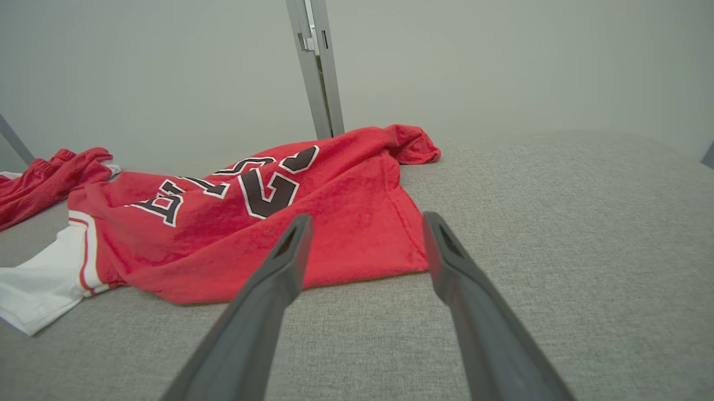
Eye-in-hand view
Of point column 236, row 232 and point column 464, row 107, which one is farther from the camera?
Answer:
point column 464, row 107
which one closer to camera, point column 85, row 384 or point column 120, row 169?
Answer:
point column 85, row 384
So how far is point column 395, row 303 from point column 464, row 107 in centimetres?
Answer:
approx. 59.3 centimetres
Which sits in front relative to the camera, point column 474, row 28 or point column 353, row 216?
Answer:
point column 353, row 216
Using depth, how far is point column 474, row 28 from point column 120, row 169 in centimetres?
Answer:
approx. 70.8 centimetres
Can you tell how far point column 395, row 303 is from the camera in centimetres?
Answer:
approx. 18.3 centimetres
